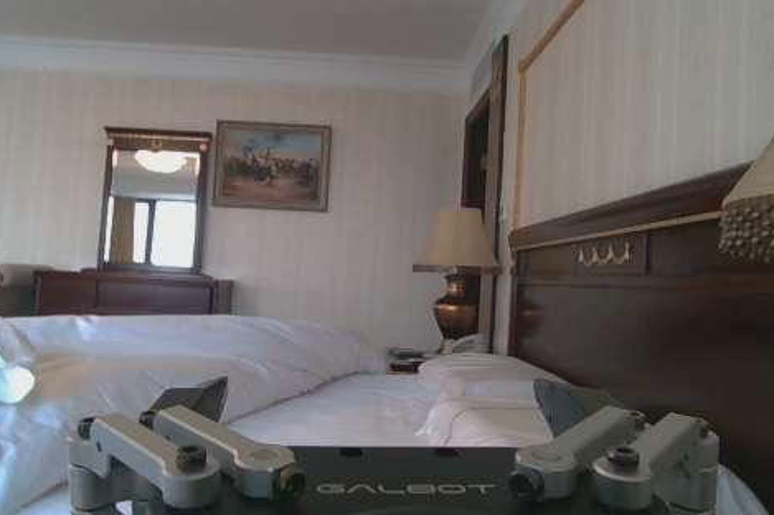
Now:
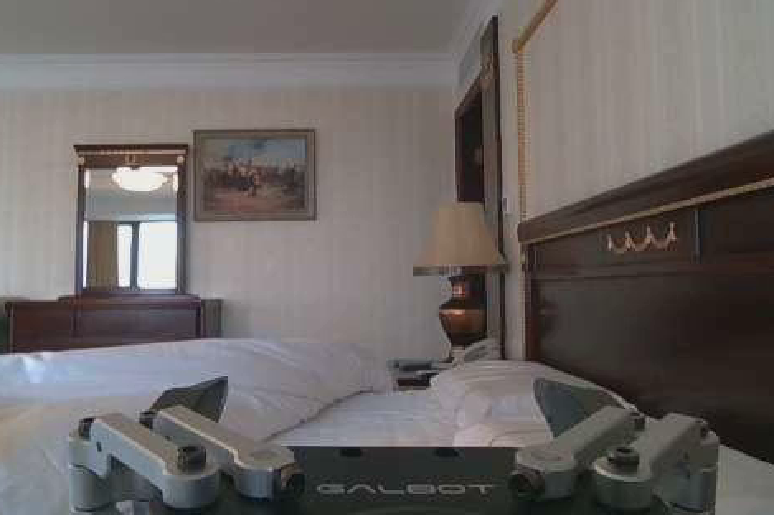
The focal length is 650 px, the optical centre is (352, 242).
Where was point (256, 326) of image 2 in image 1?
[264, 306]
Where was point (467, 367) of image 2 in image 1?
[456, 357]
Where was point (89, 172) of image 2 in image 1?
[117, 152]
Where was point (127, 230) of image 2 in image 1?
[144, 207]
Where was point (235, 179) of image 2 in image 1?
[253, 168]
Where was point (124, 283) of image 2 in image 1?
[139, 258]
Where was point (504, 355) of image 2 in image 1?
[491, 349]
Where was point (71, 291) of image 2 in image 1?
[94, 263]
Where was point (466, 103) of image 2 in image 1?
[475, 111]
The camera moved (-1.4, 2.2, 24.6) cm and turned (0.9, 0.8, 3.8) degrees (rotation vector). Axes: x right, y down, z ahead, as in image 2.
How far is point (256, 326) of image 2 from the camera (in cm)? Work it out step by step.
Same point in image 1: (264, 306)
Lens distortion: small
With the camera's turn undone = (264, 306) rotated by (-0.9, -0.8, -3.8) degrees = (259, 322)
Parallax in y = 322 − 326 = -4 px, too small to triangulate
Depth ≈ 412.9 cm
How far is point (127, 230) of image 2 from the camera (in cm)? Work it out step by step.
Same point in image 1: (144, 207)
Lens distortion: small
With the camera's turn undone = (144, 207) rotated by (-0.9, -0.8, -3.8) degrees = (133, 231)
Parallax in x = 133 − 127 = 6 px, too small to triangulate
Depth ≈ 413.1 cm
